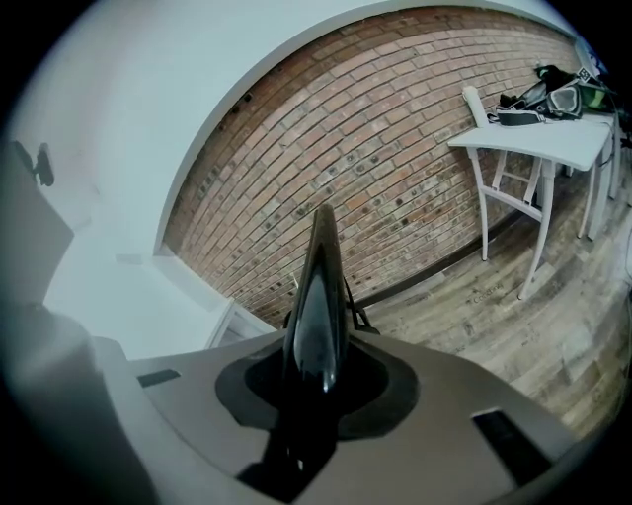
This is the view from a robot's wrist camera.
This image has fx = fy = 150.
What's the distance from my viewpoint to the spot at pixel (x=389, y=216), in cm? roughly 69.2 cm
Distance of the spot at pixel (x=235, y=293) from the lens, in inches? roughly 44.2 in
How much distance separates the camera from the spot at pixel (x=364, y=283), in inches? roughly 37.5 in
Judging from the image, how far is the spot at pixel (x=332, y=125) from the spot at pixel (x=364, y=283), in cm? roughly 88.7 cm
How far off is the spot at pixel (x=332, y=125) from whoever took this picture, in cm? roughly 49.4 cm
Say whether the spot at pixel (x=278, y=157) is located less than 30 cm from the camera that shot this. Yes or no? no
